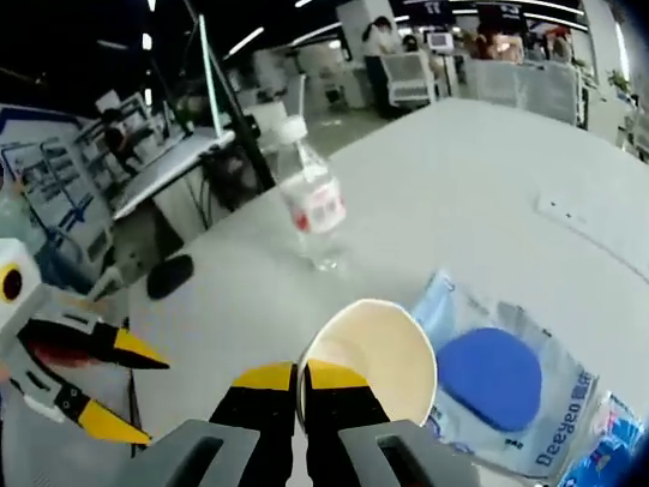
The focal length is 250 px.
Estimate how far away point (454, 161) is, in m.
0.379
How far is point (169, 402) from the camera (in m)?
0.223
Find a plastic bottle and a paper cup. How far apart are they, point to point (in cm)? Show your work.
Plastic bottle: at (310, 188), depth ~ 22.5 cm
Paper cup: at (373, 338), depth ~ 12.0 cm
Gap across the image ~ 10.3 cm
Depth gap = 22.5 - 12.0 = 10.5 cm
Total distance = sqrt(gap across the image**2 + depth gap**2) = sqrt(10.3**2 + 10.5**2) = 14.7 cm
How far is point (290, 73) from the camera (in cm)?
383.1
